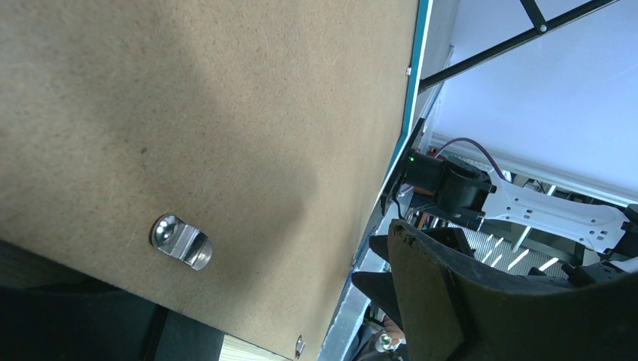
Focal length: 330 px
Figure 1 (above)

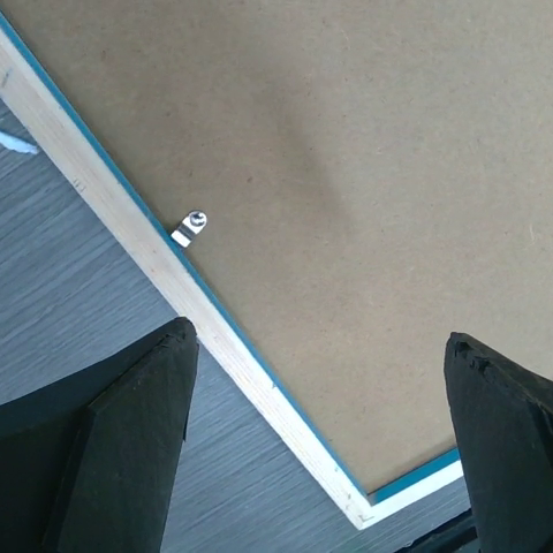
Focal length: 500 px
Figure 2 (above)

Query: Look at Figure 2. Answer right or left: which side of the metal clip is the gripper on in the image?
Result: Right.
